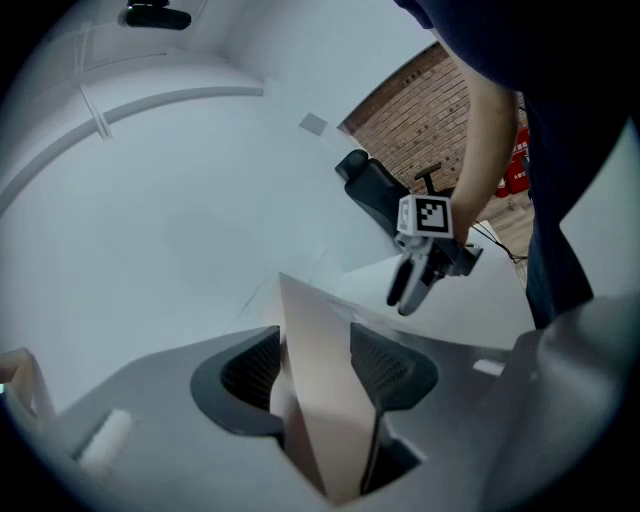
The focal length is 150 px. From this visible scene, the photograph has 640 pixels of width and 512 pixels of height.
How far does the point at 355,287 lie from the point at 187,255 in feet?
1.991

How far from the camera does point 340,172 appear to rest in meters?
1.088

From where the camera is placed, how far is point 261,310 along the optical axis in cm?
45.4

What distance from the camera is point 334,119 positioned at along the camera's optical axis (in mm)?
1077

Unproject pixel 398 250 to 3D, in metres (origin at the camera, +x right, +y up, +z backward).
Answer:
(0.762, 0.019, -1.288)

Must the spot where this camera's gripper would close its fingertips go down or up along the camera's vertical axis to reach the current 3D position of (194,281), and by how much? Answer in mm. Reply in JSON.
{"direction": "down", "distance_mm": 31}

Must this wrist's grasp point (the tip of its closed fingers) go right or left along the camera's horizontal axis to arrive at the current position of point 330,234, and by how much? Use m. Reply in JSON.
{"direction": "right", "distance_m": 0.068}

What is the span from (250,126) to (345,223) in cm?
85.2

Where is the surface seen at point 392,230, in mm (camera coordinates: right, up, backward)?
(635, 183, -1164)

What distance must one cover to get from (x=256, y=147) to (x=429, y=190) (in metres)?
1.433

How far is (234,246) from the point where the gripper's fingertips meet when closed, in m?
0.465

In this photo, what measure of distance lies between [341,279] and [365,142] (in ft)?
4.554

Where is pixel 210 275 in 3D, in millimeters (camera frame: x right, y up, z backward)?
(-316, -69, -397)

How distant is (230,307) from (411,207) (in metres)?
0.503

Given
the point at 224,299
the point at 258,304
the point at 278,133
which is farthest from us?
the point at 278,133

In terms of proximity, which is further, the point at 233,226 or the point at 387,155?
the point at 387,155

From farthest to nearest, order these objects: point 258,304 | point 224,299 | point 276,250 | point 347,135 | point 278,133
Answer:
point 347,135 > point 278,133 > point 276,250 > point 258,304 > point 224,299

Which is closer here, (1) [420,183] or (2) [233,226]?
(2) [233,226]

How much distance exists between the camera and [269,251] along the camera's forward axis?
544 millimetres

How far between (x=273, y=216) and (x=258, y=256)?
0.193 m

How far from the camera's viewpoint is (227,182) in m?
0.527

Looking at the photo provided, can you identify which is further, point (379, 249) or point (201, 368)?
point (379, 249)

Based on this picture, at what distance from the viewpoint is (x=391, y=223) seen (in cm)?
111.1

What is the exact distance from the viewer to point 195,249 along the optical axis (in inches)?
15.41

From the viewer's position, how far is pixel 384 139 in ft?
3.832

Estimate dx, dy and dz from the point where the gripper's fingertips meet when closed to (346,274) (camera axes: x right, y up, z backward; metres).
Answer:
(0.138, -0.052, -0.598)

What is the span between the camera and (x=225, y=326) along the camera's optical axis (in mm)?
374
